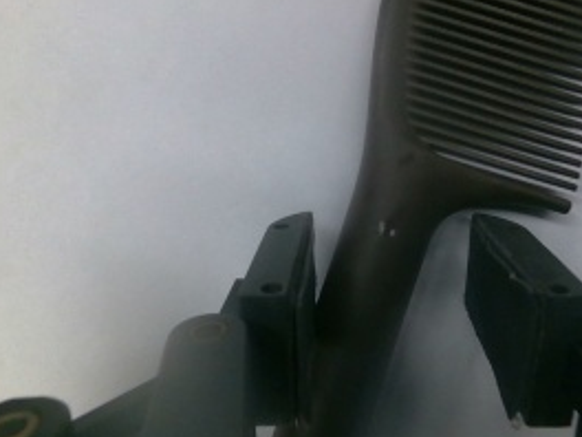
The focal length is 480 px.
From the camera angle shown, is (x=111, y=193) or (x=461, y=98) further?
(x=111, y=193)

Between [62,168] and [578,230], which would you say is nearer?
[578,230]

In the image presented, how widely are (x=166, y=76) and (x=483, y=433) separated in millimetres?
116

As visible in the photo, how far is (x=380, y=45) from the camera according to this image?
10.7 cm

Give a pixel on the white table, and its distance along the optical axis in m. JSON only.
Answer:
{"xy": [82, 98], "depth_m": 0.132}

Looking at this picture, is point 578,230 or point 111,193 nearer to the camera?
point 578,230

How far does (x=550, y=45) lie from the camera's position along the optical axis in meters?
0.100

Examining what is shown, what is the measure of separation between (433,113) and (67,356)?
111 mm

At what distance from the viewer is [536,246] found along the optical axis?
0.077 m

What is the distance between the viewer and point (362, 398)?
0.290ft

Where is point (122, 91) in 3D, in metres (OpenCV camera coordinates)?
(-0.043, -0.033, 0.129)

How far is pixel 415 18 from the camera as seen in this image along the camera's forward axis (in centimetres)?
10.4

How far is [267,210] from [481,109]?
0.055m

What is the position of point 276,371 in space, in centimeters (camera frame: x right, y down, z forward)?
(-0.2, 2.3, 7.4)

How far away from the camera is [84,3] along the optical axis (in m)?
0.132

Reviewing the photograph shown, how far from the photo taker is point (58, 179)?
0.133m

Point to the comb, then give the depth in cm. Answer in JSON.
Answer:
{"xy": [457, 122], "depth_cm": 10.2}

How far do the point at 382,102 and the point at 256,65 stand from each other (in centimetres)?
3.5

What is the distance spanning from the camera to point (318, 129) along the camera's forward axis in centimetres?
11.6
